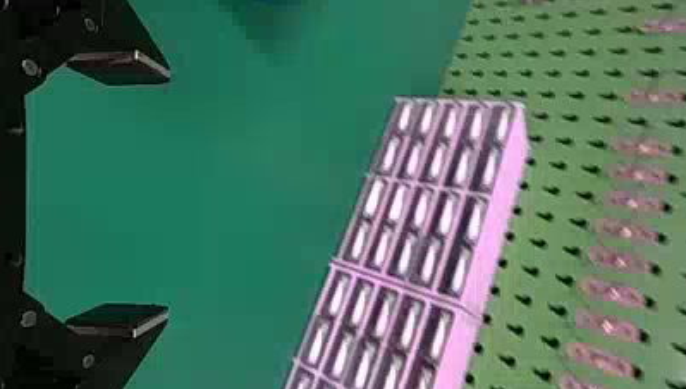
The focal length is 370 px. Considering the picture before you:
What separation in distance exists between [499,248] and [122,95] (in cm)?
58.5

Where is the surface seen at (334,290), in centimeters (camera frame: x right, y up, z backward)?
(-1.4, -15.3, -59.6)

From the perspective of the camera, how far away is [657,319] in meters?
0.518

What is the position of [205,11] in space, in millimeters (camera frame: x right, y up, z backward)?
(-137, 183, -366)

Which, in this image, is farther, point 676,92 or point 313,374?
point 676,92

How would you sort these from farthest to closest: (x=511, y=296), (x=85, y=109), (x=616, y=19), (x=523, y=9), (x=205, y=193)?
(x=523, y=9) > (x=616, y=19) > (x=511, y=296) > (x=205, y=193) > (x=85, y=109)

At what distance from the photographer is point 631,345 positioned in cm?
51.9

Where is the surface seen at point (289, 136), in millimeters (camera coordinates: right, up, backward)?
(-71, 77, -494)

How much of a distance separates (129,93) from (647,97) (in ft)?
2.560

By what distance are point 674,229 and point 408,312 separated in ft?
1.354

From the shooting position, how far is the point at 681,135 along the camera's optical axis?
0.592 m

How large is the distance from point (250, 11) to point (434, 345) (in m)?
0.470

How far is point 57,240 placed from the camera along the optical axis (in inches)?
11.61

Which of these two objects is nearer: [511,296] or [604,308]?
[604,308]

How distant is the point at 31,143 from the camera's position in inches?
10.67

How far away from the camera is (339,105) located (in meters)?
0.567

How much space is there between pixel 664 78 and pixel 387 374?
67.3cm

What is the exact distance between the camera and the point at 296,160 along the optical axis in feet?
1.680

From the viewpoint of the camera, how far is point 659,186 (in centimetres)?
57.9

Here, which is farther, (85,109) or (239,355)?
(239,355)

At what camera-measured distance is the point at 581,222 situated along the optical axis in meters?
0.623

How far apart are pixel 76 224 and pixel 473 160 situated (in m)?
0.508

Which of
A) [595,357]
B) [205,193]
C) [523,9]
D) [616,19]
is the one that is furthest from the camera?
[523,9]
